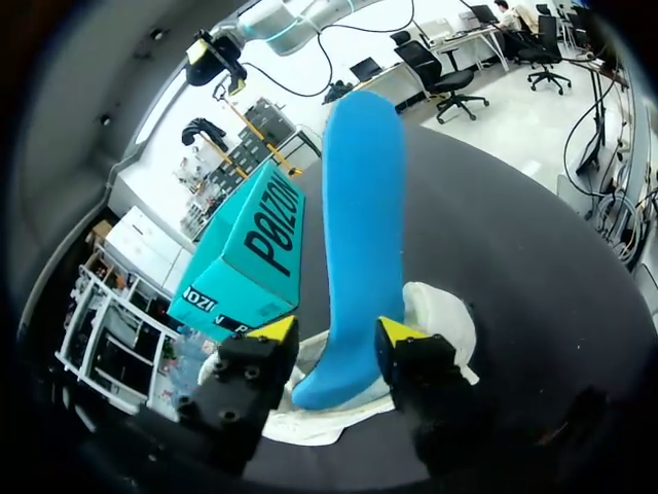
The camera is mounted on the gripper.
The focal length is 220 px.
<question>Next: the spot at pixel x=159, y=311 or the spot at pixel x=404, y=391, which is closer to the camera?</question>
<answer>spot at pixel x=404, y=391</answer>
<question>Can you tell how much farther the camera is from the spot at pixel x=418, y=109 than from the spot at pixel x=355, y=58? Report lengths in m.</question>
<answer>0.33</answer>
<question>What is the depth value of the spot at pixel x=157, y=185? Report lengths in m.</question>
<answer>2.65</answer>
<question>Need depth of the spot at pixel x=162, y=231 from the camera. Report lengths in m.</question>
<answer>2.53</answer>
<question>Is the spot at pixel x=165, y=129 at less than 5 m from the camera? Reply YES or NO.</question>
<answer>YES.</answer>
